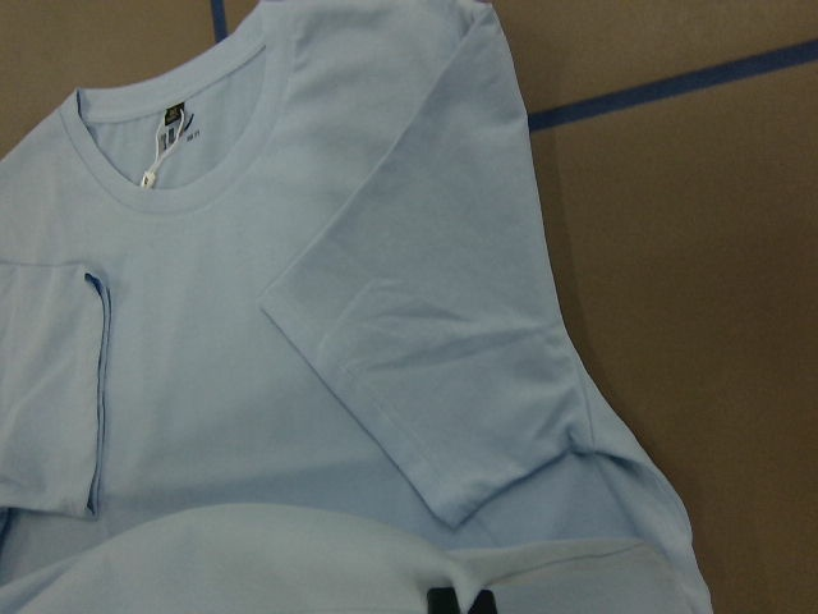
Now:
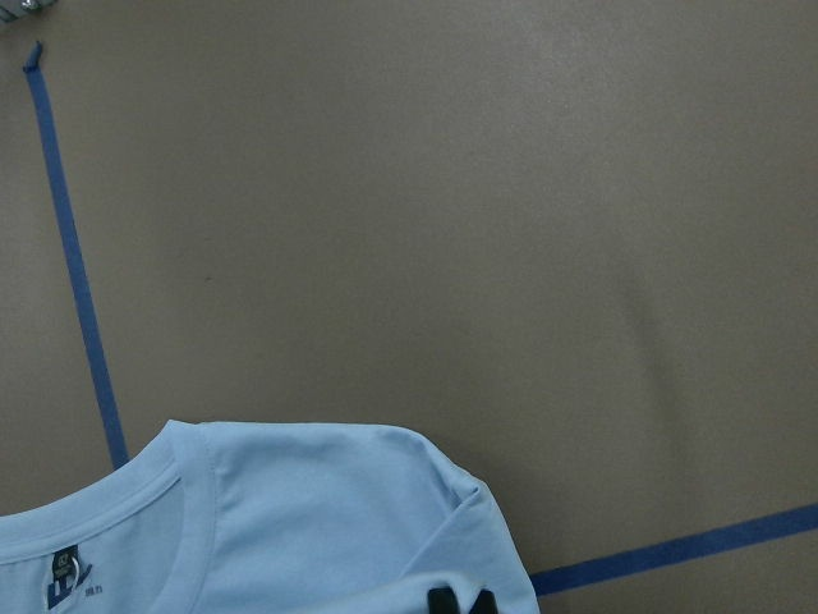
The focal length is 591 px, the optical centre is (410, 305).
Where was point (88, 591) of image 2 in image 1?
[189, 137]
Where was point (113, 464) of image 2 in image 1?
[215, 40]
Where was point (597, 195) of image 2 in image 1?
out of view
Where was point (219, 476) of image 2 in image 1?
[294, 41]
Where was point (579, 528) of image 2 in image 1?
[575, 76]
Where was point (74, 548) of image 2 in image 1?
[182, 104]
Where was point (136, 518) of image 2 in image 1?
[229, 80]
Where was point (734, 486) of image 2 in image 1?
[714, 37]
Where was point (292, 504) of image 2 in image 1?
[347, 62]
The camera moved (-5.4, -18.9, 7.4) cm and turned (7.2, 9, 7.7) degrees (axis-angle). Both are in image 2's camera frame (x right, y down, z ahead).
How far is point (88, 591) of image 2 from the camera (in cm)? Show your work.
Match in image 1: (189, 137)
Lens distortion: small
Corrected for the turn = (189, 137) rotated by (-7.2, -9, -7.7) degrees = (66, 244)
Disparity in y = 244 - 591 = -347 px
Pixels from centre = 244 - 305 = -61 px
Depth = (focal length * move down - pixels from centre * move ahead) / disparity = (591 * (-18.9) - (-61) * 7.4) / (-347) = (-11169.9 - (-451.4)) / (-347) = -10718.5 / (-347) = 30.9 cm
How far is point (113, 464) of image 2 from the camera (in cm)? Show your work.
Match in image 1: (215, 40)
Lens distortion: small
Corrected for the turn = (215, 40) rotated by (-7.2, -9, -7.7) degrees = (87, 145)
Disparity in y = 145 - 464 = -319 px
Pixels from centre = 145 - 305 = -160 px
Depth = (focal length * move down - pixels from centre * move ahead) / disparity = (591 * (-18.9) - (-160) * 7.4) / (-319) = (-11169.9 - (-1184)) / (-319) = -9985.9 / (-319) = 31.3 cm
